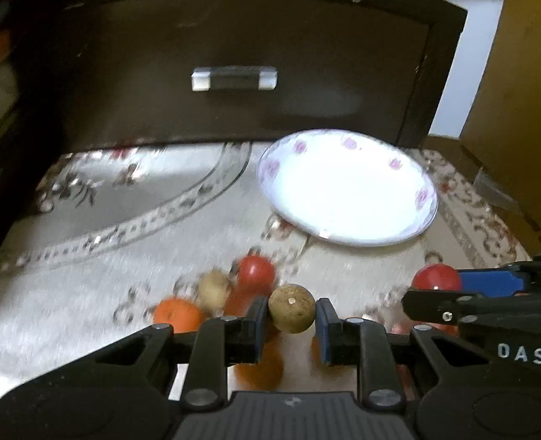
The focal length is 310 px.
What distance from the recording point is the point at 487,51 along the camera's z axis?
65.8cm

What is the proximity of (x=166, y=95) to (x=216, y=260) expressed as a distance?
202 mm

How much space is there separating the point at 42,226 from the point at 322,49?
1.165ft

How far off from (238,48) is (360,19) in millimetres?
138

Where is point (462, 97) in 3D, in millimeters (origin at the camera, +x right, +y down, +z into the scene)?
(574, -381, 765)

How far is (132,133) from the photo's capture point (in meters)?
0.348

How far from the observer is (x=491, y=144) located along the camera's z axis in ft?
2.356

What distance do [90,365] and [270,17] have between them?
328 mm

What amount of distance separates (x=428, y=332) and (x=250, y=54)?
31.5 cm

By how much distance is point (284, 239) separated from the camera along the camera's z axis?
0.911ft

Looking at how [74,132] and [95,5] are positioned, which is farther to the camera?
[74,132]

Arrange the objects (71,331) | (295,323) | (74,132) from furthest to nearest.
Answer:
1. (74,132)
2. (71,331)
3. (295,323)

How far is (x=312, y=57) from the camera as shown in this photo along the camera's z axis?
1.028ft

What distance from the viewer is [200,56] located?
297 millimetres

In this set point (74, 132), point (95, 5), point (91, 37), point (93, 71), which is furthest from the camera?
point (74, 132)

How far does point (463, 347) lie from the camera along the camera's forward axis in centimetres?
7.2

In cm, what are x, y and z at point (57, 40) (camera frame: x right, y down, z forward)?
(-24.2, -20.2, 24.6)

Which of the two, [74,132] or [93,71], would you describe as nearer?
[93,71]

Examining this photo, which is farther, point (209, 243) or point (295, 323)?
point (209, 243)

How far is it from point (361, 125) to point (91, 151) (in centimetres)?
35.3

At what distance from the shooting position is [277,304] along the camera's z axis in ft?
0.450

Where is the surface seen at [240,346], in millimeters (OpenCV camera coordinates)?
(-11, 43, 100)

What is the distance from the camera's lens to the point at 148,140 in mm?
358
